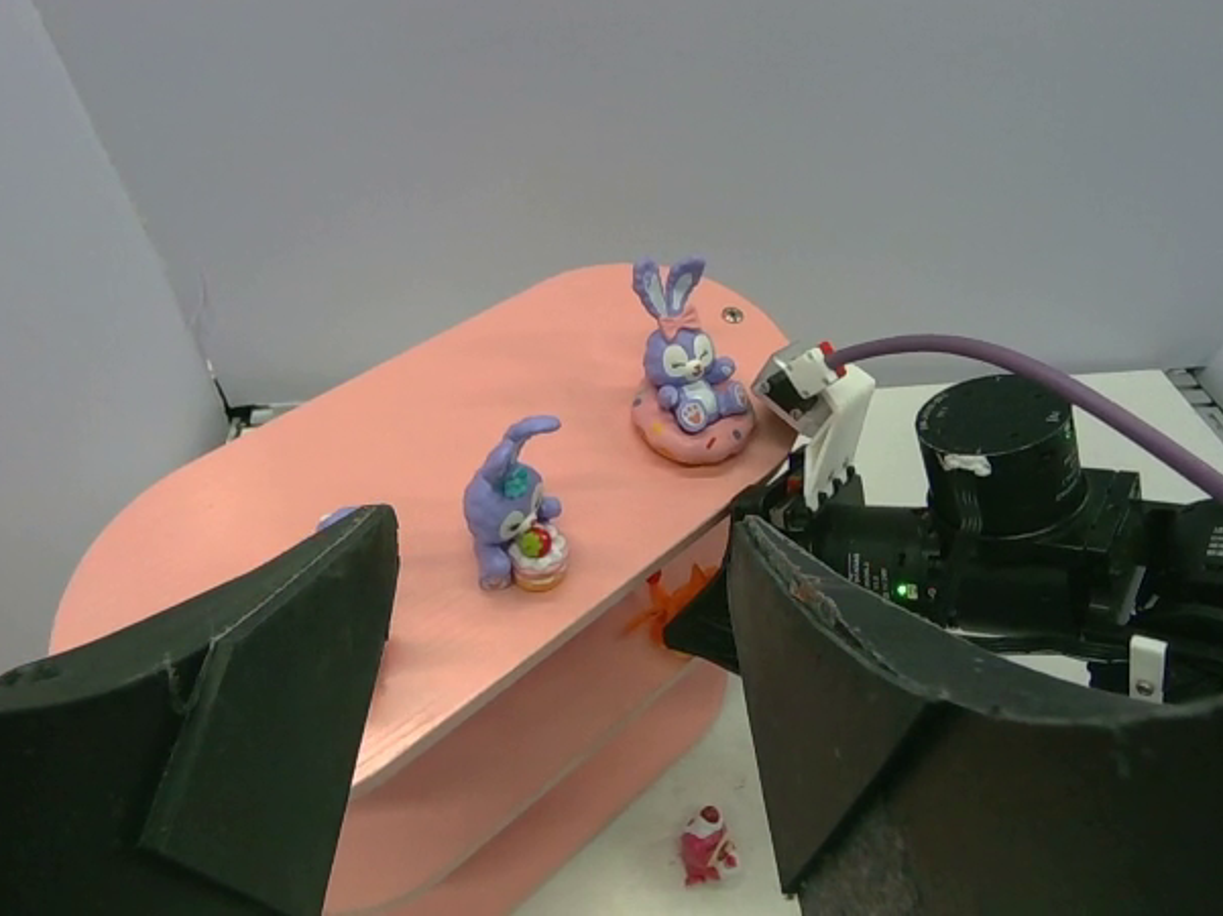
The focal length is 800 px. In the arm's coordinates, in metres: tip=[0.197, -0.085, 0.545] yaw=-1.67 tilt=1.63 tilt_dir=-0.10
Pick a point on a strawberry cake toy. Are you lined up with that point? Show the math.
Strawberry cake toy: pixel (521, 550)
Going straight down, the gripper lands at: (567, 840)
Gap right in the image ≈ -0.022 m
Gap up in the image ≈ 0.102 m
Image right, in the arm's axes = (cos(yaw), sin(yaw)) = (cos(-1.67), sin(-1.67)) = (-0.099, -0.995)
Image up, in the arm's axes = (-sin(yaw), cos(yaw)) = (0.995, -0.099)
Move = gap right × image right + gap up × image up = -0.022 × (-0.099, -0.995) + 0.102 × (0.995, -0.099) = (0.104, 0.012) m
Goal = tip + move = (0.197, -0.085) + (0.104, 0.012) = (0.301, -0.073) m
Distance to move = √(0.104² + 0.012²) = 0.105 m
Lined up (within 0.02 m)? 0.105 ≥ 0.02, so no
